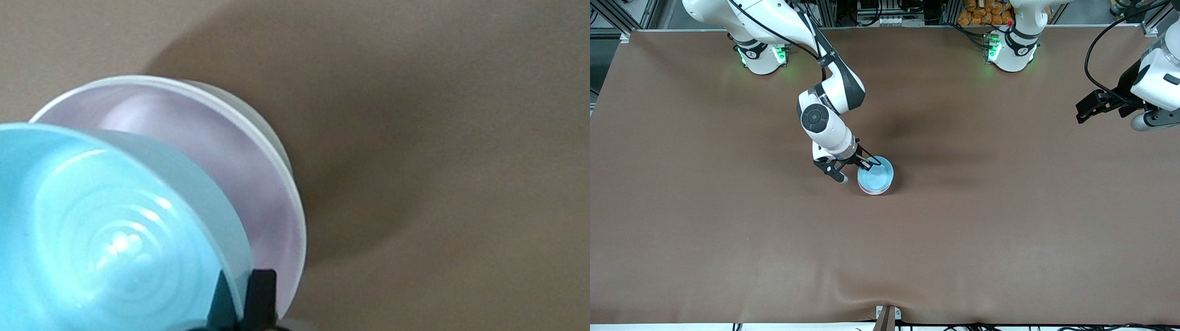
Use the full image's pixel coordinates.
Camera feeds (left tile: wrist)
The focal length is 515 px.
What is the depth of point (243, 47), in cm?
21.0
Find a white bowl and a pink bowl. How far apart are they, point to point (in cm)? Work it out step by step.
White bowl: pixel (261, 122), depth ≈ 21.1 cm
Pink bowl: pixel (232, 162), depth ≈ 20.9 cm
Difference across the image ≈ 2.0 cm
Depth difference = 21.1 - 20.9 = 0.2 cm
Distance = √(difference across the image² + depth difference²) = √(2.0² + 0.2²) = 2.0 cm
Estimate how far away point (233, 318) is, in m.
0.132
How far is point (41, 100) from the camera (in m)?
0.231
